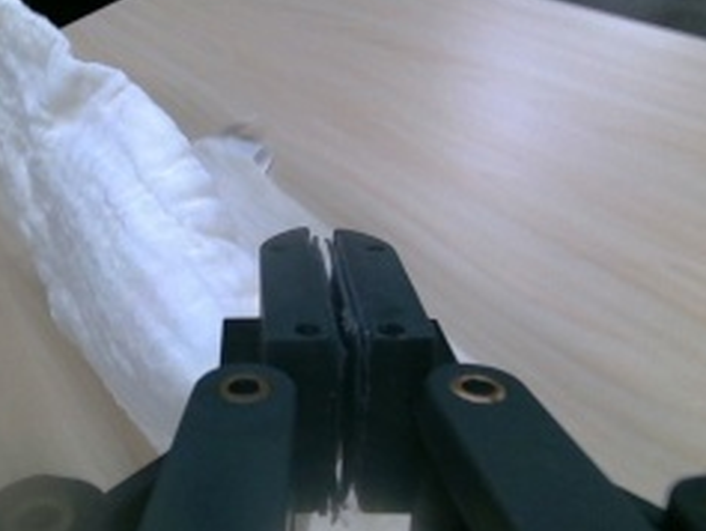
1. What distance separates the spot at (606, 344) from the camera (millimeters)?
The camera is separated from the spot at (606, 344) by 278mm.
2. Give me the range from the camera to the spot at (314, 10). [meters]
Looking through the camera, the spot at (314, 10) is about 0.51m away.
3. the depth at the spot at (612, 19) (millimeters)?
In this image, the depth of the spot at (612, 19) is roughly 445mm.
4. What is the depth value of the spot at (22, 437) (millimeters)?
The spot at (22, 437) appears at a camera distance of 270mm.
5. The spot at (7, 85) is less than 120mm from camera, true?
no
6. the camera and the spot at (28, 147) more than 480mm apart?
no
